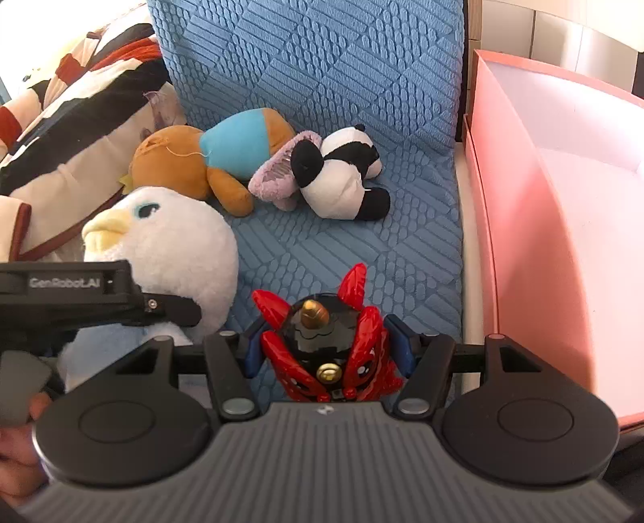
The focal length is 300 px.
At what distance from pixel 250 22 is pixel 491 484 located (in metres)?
0.368

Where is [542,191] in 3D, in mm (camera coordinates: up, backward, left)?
(31, -111, -99)

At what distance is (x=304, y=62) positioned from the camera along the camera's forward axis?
26.4 centimetres

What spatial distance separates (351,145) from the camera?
256 millimetres

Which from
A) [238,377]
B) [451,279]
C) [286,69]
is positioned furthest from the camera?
[286,69]

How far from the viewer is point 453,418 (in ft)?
0.170

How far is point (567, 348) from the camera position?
0.079 meters

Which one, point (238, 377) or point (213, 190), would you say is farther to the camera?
point (213, 190)

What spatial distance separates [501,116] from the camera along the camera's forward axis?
0.164 meters

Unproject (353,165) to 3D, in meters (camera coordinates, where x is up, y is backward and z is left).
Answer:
(0.081, -0.253, -0.022)

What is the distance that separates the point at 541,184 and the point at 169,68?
409 mm

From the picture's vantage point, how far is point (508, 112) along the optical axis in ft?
0.500

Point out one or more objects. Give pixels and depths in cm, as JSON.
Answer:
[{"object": "purple plush", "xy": [278, 172], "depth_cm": 24.6}, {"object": "blue backrest", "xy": [322, 60], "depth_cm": 25.9}, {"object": "blue sofa cushion", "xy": [322, 250], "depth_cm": 25.3}, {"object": "blue shirt", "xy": [209, 160], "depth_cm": 28.3}, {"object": "panda plush", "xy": [342, 172], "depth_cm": 24.3}, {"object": "pink open box", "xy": [523, 241], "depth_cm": 13.4}]

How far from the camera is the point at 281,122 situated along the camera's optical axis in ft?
0.954

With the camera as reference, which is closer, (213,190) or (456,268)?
(456,268)

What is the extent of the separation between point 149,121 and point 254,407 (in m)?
0.398

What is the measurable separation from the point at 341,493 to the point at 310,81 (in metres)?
0.333

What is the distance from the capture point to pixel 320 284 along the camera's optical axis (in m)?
0.233
